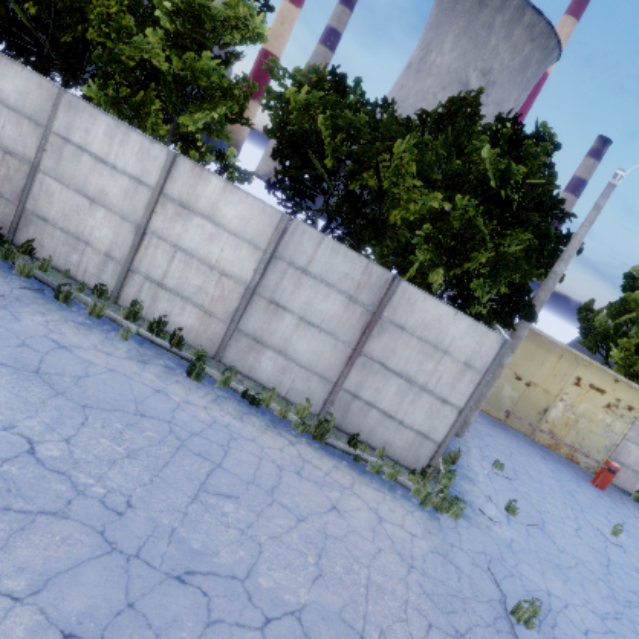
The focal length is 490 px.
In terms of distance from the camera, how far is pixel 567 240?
1700 centimetres

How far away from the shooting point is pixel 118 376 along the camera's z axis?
922 cm

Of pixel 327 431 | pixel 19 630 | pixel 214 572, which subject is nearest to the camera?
pixel 19 630

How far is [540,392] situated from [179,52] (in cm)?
1623

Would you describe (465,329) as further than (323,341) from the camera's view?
No

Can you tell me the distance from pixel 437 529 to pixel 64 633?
6.53 m

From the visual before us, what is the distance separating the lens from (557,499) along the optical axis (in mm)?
13677

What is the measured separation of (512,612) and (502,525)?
3175 mm

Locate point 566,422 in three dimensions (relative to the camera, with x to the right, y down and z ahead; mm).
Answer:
(9829, 4109, 18107)

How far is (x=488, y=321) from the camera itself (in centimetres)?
1188

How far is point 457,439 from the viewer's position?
47.4ft

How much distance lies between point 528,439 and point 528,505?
21.7ft

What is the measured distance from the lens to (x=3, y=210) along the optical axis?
12.4 m

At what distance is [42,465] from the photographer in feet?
21.4

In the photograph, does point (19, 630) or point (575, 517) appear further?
point (575, 517)

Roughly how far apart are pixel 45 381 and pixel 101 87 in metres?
7.06

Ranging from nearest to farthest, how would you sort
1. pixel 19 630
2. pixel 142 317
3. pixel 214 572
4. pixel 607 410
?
pixel 19 630 < pixel 214 572 < pixel 142 317 < pixel 607 410

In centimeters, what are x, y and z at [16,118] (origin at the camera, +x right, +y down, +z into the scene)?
(-655, -438, 1201)

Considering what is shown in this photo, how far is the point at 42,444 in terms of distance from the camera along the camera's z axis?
22.5ft

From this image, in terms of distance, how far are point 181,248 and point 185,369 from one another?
278 cm

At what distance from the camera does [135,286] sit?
39.1 feet

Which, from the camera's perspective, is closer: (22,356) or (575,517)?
(22,356)

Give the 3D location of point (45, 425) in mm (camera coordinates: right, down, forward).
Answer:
(-3698, 1485, 7225)
